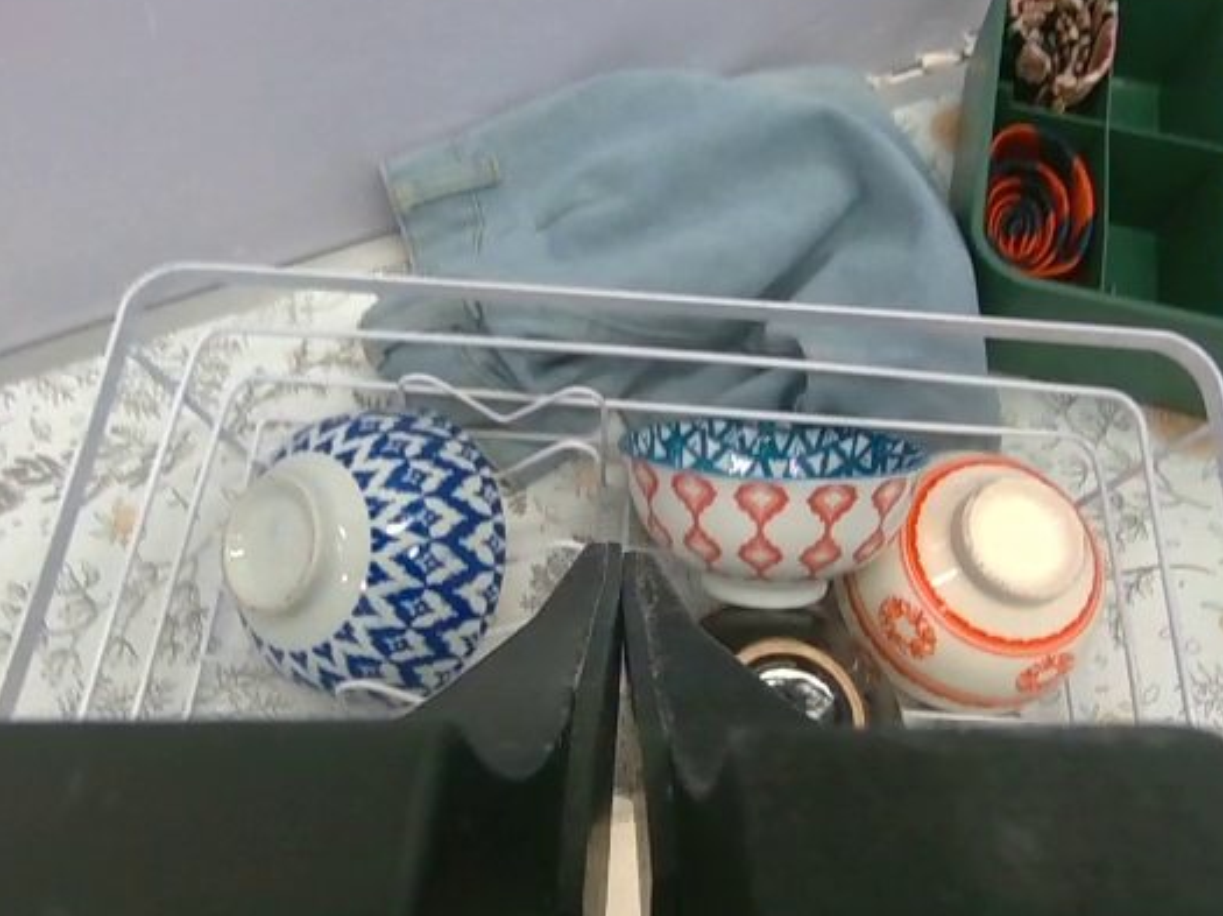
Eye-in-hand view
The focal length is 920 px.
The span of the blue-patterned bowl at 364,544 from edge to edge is 9.7 cm.
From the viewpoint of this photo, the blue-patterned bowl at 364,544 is 30.3 cm away.
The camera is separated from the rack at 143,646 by 39.5 cm.
